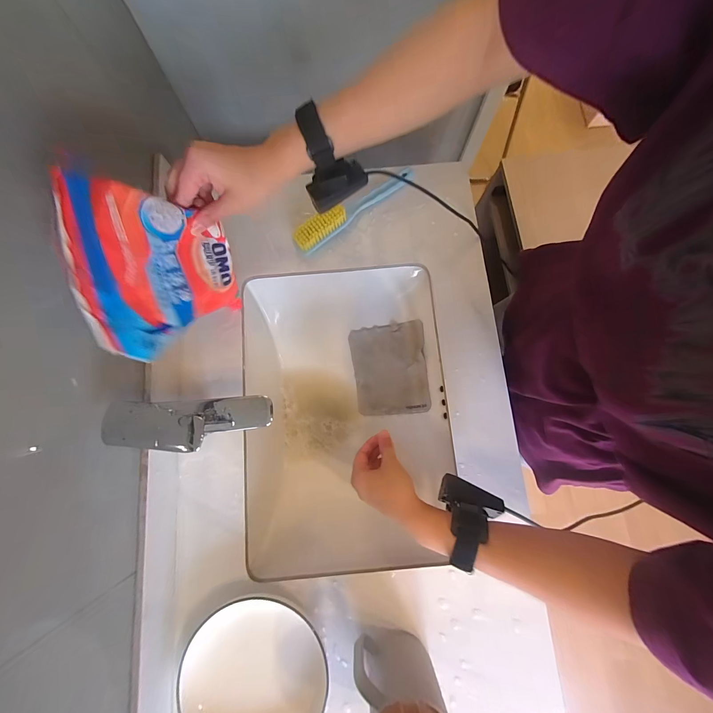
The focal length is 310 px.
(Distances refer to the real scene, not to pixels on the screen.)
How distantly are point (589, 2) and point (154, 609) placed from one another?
2.277 ft

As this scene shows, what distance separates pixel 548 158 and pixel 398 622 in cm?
119.8

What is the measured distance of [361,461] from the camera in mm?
415

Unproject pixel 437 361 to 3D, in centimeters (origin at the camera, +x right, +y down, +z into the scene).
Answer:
(13.0, 0.7, 49.2)

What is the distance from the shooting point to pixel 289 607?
37.4 centimetres

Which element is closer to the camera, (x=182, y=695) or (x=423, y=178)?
(x=182, y=695)

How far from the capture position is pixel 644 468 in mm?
246

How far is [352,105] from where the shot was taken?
0.297 metres

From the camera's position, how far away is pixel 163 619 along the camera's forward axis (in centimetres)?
39.2

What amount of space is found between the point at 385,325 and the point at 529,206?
777 millimetres

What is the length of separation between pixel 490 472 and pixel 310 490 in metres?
0.296

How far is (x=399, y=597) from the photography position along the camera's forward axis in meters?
0.404

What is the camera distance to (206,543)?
1.408 feet

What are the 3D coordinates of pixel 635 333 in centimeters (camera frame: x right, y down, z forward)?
(22.8, -1.9, 25.1)

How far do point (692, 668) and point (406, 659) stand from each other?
10.66 inches

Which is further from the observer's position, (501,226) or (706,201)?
(501,226)

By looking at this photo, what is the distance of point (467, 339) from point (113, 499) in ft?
2.190

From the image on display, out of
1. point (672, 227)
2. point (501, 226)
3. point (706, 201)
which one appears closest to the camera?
point (706, 201)

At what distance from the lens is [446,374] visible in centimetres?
46.5

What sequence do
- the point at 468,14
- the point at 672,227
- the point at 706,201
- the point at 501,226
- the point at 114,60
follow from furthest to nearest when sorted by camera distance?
the point at 501,226, the point at 114,60, the point at 468,14, the point at 672,227, the point at 706,201

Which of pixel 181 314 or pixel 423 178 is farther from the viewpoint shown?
pixel 423 178

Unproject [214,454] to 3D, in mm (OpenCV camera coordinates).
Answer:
(-201, 139, 437)

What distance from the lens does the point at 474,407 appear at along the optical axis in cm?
45.6
